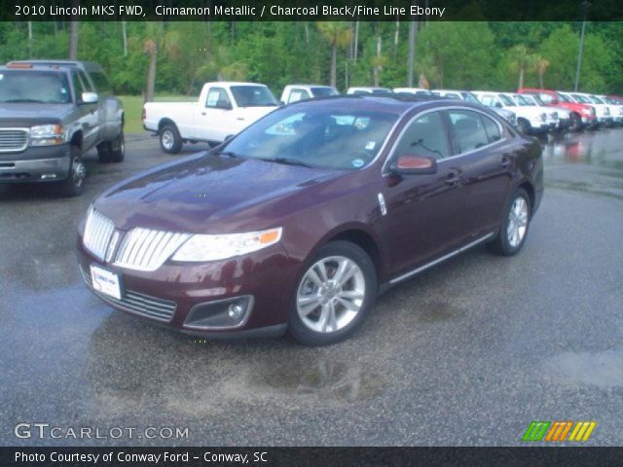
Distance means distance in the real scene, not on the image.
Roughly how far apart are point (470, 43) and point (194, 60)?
2413 cm

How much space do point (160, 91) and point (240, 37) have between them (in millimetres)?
11510

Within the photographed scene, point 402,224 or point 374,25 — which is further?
point 374,25

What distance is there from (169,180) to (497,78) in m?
51.3

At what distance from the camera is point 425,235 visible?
5.36 m

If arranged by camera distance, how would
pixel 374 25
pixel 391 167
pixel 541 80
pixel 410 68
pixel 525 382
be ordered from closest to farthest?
1. pixel 525 382
2. pixel 391 167
3. pixel 410 68
4. pixel 541 80
5. pixel 374 25

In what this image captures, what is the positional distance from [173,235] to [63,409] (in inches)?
45.8

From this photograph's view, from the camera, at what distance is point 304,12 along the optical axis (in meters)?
58.9

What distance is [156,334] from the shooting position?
15.7 ft

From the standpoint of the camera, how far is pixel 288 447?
3422 millimetres

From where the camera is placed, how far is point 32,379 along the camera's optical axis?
406 cm

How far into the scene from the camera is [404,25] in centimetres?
6706

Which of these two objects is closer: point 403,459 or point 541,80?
point 403,459

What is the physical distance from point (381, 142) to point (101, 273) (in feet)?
7.41

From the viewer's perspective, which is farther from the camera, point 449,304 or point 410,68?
point 410,68

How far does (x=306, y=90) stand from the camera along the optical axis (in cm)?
2156

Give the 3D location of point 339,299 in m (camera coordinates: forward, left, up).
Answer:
(4.68, -0.19, -0.45)

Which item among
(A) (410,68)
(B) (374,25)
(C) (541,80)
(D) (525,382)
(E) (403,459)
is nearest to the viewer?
(E) (403,459)

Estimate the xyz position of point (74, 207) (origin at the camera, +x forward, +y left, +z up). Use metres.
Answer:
(9.15, 3.17, 0.34)

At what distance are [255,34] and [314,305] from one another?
224 ft

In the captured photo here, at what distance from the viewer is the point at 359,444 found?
344 cm

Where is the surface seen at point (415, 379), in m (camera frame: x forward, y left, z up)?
(4.15, -0.63, -0.89)

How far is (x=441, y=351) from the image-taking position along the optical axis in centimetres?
457
